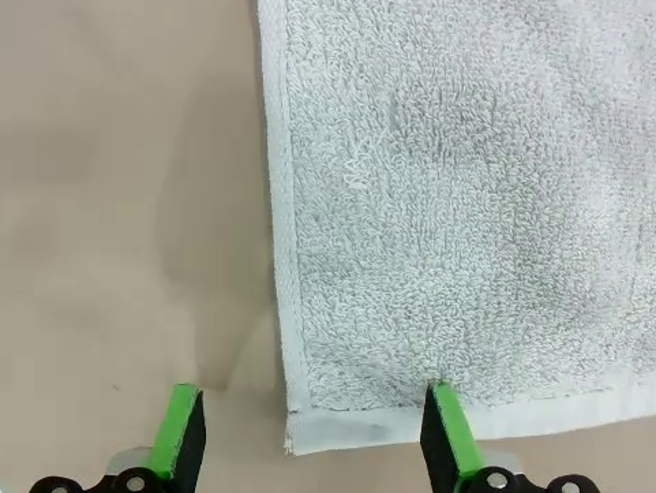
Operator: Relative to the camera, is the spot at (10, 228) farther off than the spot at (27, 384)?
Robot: no
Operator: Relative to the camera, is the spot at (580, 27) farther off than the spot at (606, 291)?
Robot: no
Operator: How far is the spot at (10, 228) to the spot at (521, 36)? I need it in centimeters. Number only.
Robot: 15.8
